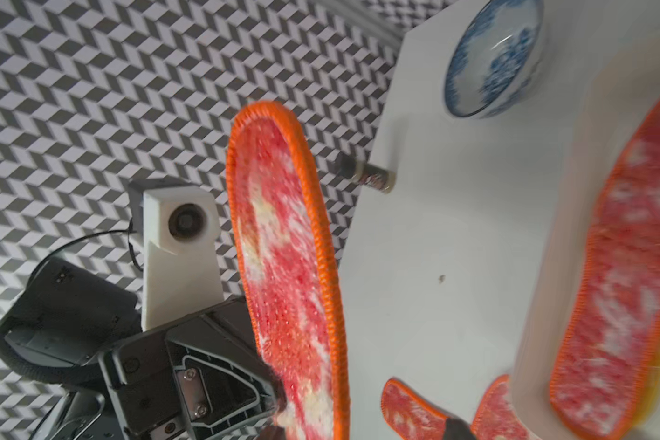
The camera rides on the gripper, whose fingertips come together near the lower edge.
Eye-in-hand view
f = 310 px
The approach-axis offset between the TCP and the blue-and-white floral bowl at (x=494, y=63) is 347 mm.
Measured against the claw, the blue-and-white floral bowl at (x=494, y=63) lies right.
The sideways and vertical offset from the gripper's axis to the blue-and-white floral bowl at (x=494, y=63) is 172 mm to the right and 112 mm up.
